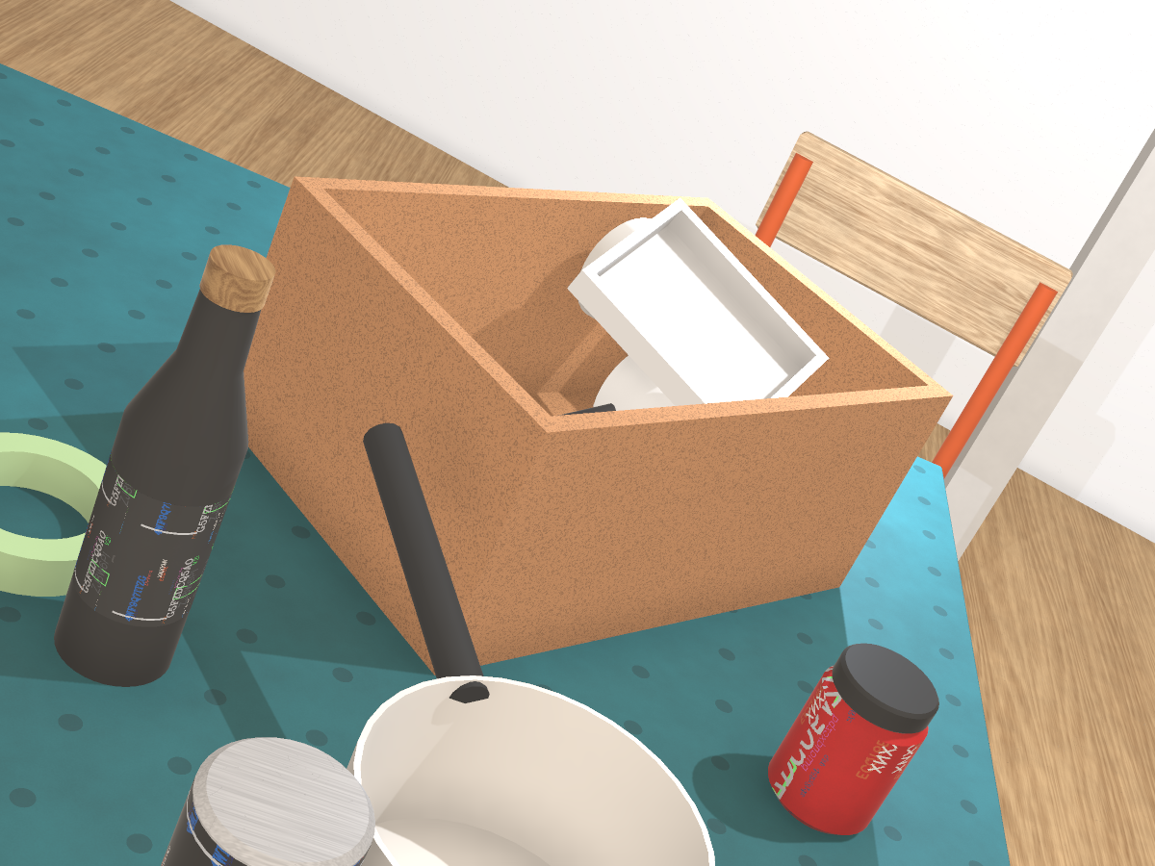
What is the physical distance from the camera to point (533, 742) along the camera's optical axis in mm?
811

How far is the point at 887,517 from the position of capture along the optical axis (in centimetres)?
132.3

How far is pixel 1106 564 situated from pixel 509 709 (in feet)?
10.055

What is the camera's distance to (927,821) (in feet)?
3.281

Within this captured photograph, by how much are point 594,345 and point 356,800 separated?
2.116 ft

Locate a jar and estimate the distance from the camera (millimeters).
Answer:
[853,739], 914 millimeters

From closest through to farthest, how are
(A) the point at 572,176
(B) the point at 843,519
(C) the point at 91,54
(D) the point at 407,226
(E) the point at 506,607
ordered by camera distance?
(E) the point at 506,607 → (D) the point at 407,226 → (B) the point at 843,519 → (C) the point at 91,54 → (A) the point at 572,176

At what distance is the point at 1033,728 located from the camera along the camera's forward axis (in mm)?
2919

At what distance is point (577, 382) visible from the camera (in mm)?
1281

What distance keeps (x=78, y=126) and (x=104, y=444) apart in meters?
0.445

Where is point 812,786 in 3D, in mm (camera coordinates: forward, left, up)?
(934, -133, -199)

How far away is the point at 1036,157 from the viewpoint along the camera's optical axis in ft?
11.898

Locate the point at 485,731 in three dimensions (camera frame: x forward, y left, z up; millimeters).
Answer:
(806, 45, -145)

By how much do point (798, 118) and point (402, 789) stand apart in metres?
3.161

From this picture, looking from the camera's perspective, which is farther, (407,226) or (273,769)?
(407,226)

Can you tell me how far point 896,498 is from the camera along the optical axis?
135.7 cm

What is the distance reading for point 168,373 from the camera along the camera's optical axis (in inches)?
29.85

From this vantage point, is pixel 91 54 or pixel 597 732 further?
pixel 91 54
